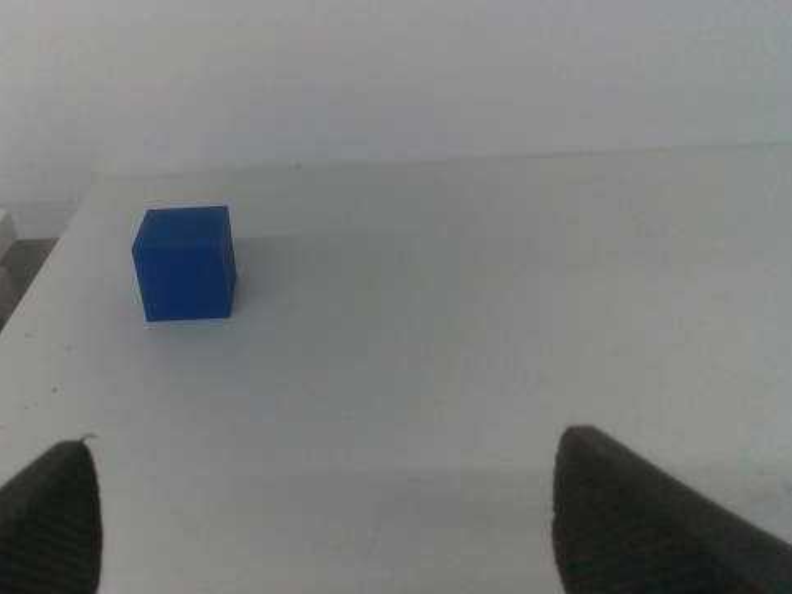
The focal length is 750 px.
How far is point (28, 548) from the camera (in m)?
0.092
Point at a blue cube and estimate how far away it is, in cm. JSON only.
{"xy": [182, 245], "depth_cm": 40.6}
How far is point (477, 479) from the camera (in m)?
0.322
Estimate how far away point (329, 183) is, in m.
0.591
